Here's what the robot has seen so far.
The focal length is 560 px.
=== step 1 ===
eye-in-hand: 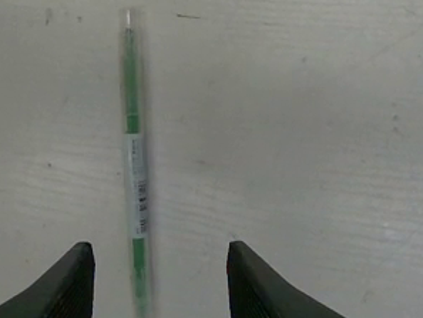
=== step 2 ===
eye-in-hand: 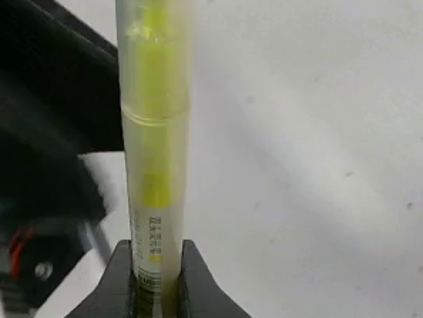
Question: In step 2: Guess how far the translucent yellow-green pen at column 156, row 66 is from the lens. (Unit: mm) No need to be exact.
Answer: 80 millimeters.

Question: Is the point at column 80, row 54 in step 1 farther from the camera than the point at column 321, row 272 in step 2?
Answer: No.

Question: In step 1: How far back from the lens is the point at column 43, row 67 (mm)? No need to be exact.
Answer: 251 millimeters.

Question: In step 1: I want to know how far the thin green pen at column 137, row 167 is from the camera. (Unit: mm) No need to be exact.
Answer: 254 millimeters.

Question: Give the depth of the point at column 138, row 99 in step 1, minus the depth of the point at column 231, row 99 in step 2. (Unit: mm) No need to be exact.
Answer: -114 millimeters.

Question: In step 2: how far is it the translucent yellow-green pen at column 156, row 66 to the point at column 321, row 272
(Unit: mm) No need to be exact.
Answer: 231 millimeters.

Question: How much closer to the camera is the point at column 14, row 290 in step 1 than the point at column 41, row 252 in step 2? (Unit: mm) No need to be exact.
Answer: 157 millimeters.

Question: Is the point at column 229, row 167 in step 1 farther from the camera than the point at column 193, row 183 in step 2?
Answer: No.

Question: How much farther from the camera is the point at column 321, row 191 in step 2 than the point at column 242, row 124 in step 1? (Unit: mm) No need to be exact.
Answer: 57 millimeters.

